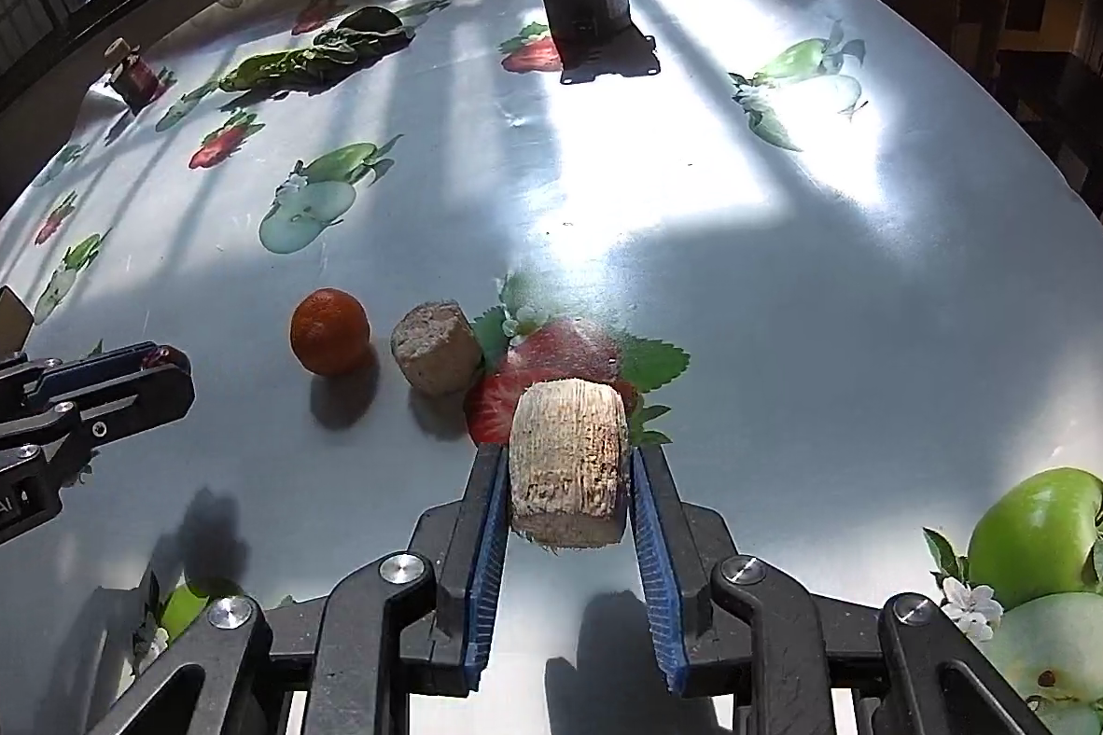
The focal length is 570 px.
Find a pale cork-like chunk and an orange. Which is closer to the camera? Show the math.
Pale cork-like chunk: at (569, 434), depth ≈ 11.0 cm
Orange: at (330, 328), depth ≈ 19.1 cm
Depths: 11.0 < 19.1
Answer: pale cork-like chunk
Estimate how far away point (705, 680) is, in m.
0.06
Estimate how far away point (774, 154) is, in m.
0.23
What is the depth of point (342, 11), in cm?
52.8
